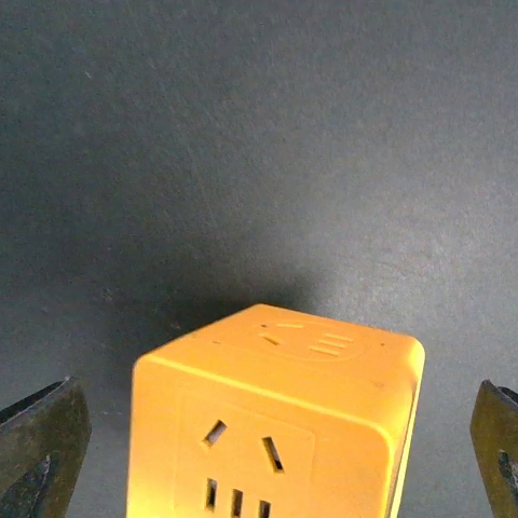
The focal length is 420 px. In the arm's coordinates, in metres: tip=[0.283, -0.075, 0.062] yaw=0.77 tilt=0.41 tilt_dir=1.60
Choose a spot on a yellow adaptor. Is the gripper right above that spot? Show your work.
Yellow adaptor: at (273, 412)
Going straight down, the gripper lands at: (281, 408)
Gap right in the picture ≈ -0.004 m
Gap up in the picture ≈ 0.006 m
Picture right, in the arm's axes = (cos(yaw), sin(yaw)) = (cos(0.77), sin(0.77)) = (0.718, 0.696)
Picture up, in the arm's axes = (-sin(yaw), cos(yaw)) = (-0.696, 0.718)
Move = gap right * picture right + gap up * picture up = -0.004 * (0.718, 0.696) + 0.006 * (-0.696, 0.718) = (-0.007, 0.002) m
Target = tip + move = (0.283, -0.075) + (-0.007, 0.002) = (0.276, -0.073) m
Length of the move = sqrt((-0.007)^2 + 0.002^2) = 0.007 m
Lined up (within 0.02 m)? 0.007 < 0.02, so yes
